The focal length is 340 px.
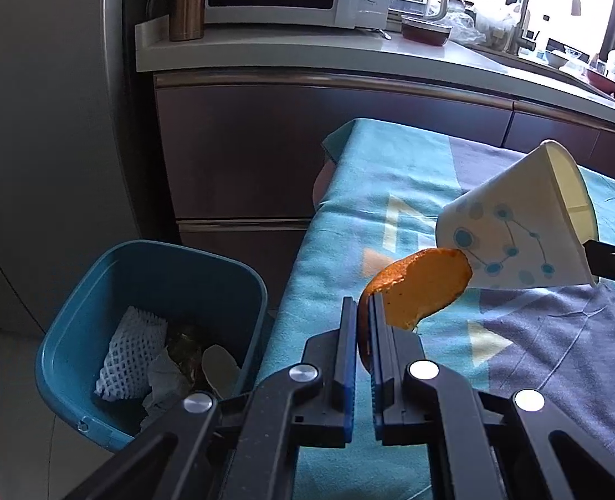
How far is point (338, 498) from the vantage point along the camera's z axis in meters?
0.135

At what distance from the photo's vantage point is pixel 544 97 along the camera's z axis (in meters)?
0.559

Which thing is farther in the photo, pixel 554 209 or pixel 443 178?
pixel 443 178

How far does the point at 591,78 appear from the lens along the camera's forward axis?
2.747ft

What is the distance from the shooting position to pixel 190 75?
0.507m

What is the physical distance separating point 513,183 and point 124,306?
1.238 ft

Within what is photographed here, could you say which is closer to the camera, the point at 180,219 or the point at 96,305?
the point at 96,305

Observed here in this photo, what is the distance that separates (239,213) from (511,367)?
2.050 ft

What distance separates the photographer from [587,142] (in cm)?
63.6

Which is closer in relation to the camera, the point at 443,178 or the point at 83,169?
the point at 443,178

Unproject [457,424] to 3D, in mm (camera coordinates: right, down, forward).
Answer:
(30, 38, 61)

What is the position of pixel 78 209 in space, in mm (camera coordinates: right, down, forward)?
(-452, -65, 556)

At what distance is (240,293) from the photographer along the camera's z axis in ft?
1.067

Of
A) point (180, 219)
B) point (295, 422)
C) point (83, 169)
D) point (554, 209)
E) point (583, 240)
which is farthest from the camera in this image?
point (180, 219)

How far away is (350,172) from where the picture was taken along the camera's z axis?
0.341 metres

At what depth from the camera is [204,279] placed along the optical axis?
333 mm

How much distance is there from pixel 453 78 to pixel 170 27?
540mm

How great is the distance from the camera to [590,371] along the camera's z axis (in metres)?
0.173

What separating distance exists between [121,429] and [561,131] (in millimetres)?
993

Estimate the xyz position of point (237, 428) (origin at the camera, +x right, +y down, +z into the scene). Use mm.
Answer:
(-18, 43, 74)

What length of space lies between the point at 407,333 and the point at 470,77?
623 mm

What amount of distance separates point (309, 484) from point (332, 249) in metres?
0.169

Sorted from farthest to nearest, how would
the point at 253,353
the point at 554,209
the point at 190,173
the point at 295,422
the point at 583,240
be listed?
1. the point at 190,173
2. the point at 253,353
3. the point at 583,240
4. the point at 554,209
5. the point at 295,422
